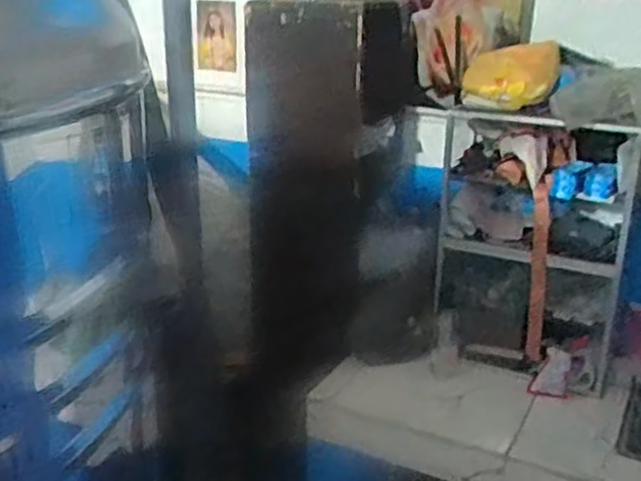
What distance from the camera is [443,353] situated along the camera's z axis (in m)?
1.678

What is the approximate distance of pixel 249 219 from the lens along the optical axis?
187.4cm

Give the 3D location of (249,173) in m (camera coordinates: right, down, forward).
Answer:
(-0.180, -0.171, 1.827)

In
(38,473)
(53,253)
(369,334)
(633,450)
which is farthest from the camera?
(369,334)

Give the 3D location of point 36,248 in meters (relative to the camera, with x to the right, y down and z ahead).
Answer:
(-0.210, 0.006, 0.530)

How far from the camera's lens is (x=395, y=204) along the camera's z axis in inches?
68.01

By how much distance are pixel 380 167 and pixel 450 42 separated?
0.329 metres

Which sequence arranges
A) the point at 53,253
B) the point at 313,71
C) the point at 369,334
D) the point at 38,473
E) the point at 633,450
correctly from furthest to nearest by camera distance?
the point at 369,334
the point at 313,71
the point at 633,450
the point at 38,473
the point at 53,253

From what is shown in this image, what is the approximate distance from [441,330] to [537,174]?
0.418m

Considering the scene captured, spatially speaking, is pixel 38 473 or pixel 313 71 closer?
pixel 38 473

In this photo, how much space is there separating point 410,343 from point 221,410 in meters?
0.572

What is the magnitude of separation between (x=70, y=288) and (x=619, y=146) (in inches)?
51.65

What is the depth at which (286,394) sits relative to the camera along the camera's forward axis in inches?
76.14

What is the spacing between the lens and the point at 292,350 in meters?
1.920

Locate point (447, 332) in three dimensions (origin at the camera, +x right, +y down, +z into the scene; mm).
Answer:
(296, 214, 1675)

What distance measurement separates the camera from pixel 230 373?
1.963 m

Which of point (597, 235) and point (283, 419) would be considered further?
point (283, 419)

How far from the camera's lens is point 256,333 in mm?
1933

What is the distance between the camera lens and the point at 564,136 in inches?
61.39

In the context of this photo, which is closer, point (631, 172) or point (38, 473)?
point (38, 473)

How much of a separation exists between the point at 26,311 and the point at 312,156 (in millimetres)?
1255

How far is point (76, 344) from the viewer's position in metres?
0.571

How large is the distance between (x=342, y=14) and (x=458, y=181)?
0.499 meters
